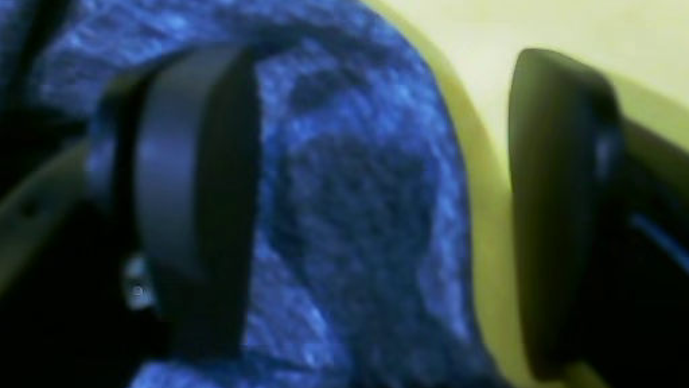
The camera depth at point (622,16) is 11.6 centimeters.
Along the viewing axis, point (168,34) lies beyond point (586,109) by 4.4 centimeters.
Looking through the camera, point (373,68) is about 11.6 centimeters away.
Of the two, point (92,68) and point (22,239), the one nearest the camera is point (22,239).
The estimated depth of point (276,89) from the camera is 12.2 centimeters.
